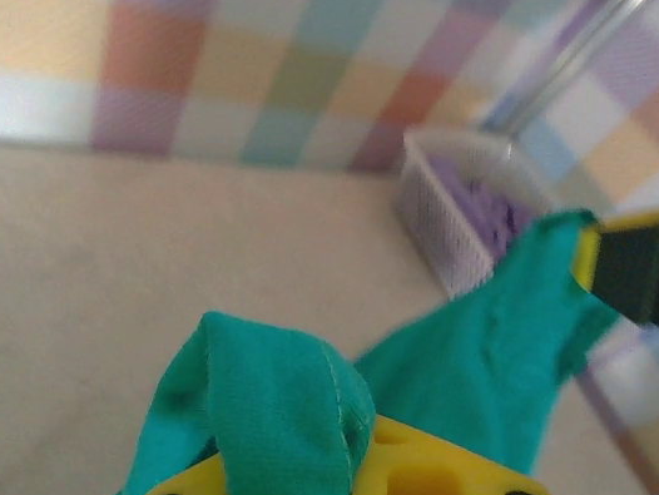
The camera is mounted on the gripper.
> depth check: the point at x=104, y=282 beyond the point at x=268, y=270? Yes or no?
No.
> Measure how far the point at x=104, y=282 and the point at x=0, y=168 are from each other. Tell me briefly.
Approximately 15.1 centimeters.
> Give an estimate of the distance between the point at x=554, y=77 and the point at x=352, y=26. Answer in a sentence.
My estimate is 36.0 centimeters.
